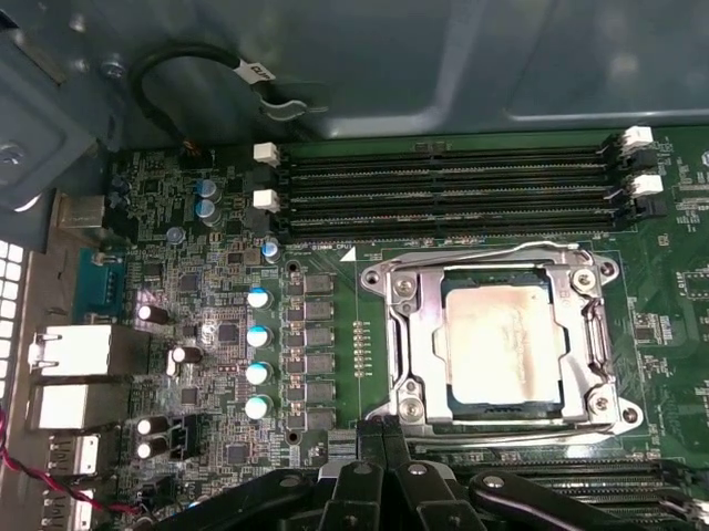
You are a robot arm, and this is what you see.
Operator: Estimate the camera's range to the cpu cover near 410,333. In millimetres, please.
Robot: It's roughly 167 millimetres from the lens.
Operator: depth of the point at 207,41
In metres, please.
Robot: Approximately 0.139 metres.
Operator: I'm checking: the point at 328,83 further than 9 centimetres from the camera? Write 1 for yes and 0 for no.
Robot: 1
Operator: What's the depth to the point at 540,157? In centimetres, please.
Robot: Estimated at 18.3 centimetres.
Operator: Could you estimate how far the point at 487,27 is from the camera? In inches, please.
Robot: About 5.3 inches.
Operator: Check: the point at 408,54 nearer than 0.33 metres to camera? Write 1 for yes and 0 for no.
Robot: 1
